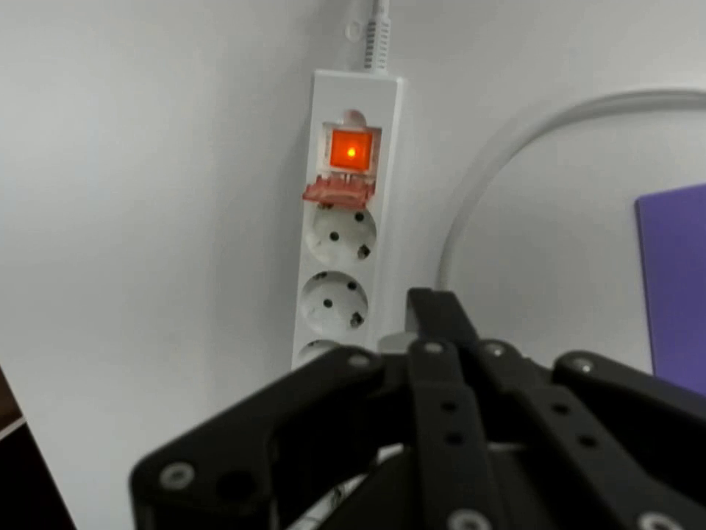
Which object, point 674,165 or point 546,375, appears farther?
point 674,165

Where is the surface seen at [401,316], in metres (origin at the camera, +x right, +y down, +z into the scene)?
(0.031, 0.032, 0.341)

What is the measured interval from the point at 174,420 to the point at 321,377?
12.66 inches

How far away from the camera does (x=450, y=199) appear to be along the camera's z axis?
1.041ft

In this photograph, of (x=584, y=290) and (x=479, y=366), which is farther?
(x=584, y=290)

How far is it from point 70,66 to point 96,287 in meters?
0.15

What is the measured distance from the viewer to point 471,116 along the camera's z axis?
0.30 meters

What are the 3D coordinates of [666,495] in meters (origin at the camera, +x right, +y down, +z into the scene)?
(0.043, 0.032, 0.076)

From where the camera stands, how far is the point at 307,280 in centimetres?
30.8

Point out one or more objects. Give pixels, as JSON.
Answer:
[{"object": "clear reddish switch cover", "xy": [340, 192]}]

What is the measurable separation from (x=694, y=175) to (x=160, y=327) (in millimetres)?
340

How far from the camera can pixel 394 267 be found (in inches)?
13.12

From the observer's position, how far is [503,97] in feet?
0.98

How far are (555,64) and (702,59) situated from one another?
6.9cm

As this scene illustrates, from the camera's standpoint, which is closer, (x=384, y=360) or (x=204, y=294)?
(x=384, y=360)

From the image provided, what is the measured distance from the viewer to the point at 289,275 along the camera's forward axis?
349 millimetres

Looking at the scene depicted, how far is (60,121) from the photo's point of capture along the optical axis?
13.78 inches

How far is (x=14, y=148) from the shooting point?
361 millimetres
